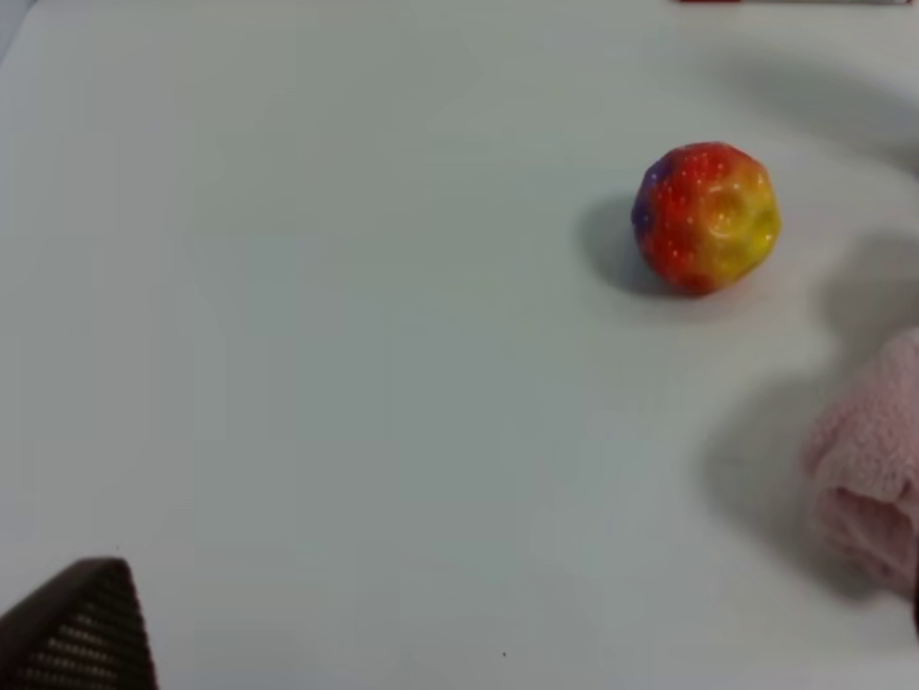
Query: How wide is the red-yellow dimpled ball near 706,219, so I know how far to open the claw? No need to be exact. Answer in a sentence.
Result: The physical width of the red-yellow dimpled ball near 706,219 comes out to 6 centimeters.
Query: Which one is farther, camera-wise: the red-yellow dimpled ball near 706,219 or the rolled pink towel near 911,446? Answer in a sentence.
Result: Ranking the red-yellow dimpled ball near 706,219 and the rolled pink towel near 911,446 by depth, the farther comes out as the red-yellow dimpled ball.
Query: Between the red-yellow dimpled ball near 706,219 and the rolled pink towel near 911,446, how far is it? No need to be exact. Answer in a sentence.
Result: The direct distance between the rolled pink towel near 911,446 and the red-yellow dimpled ball near 706,219 works out to 13 centimeters.
